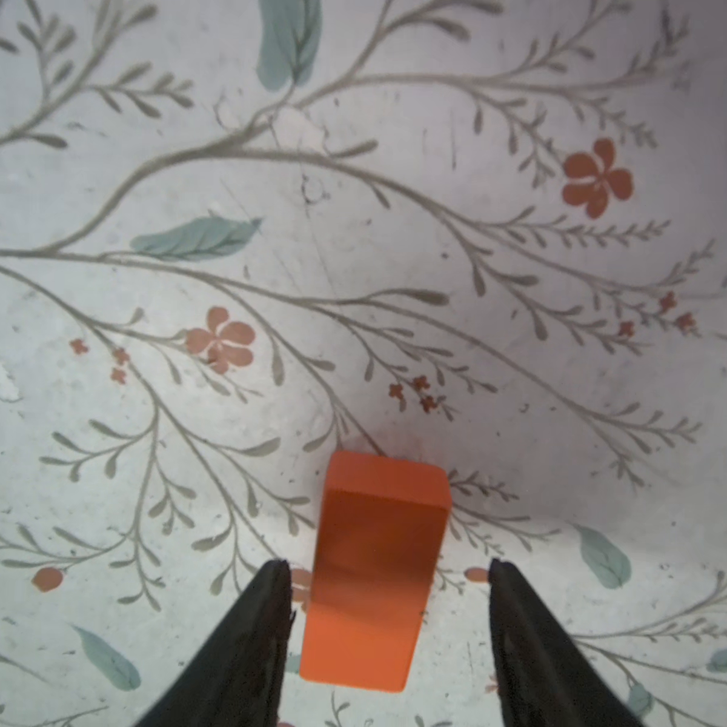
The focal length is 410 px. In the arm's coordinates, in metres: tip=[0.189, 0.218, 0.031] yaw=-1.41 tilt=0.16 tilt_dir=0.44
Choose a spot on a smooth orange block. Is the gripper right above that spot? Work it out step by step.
Smooth orange block: pixel (388, 498)
Spot straight below the gripper: (386, 572)
Error right in the picture: about 0.000 m
Error up in the picture: about 0.020 m
Picture right, in the arm's axes = (cos(yaw), sin(yaw)) = (cos(-1.41), sin(-1.41)) = (0.160, -0.987)
Picture up, in the arm's axes = (-sin(yaw), cos(yaw)) = (0.987, 0.160)
Move = error right * picture right + error up * picture up = 0.000 * (0.160, -0.987) + 0.020 * (0.987, 0.160) = (0.020, 0.003) m
Target = tip + move = (0.189, 0.218) + (0.020, 0.003) = (0.209, 0.221) m
Distance to move = sqrt(0.020^2 + 0.003^2) = 0.02022 m
Lined up (within 0.02 m)? 0.02022 >= 0.02, so no
